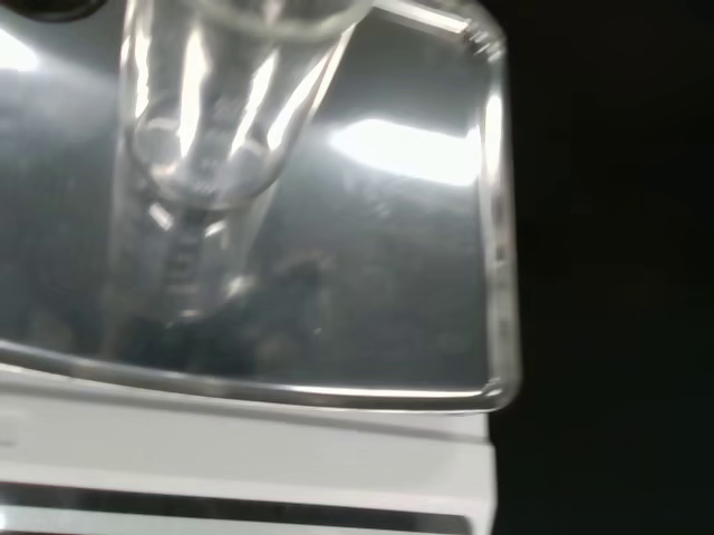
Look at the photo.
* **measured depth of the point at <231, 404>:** 20 cm
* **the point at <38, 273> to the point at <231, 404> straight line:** 6 cm
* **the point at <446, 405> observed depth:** 20 cm
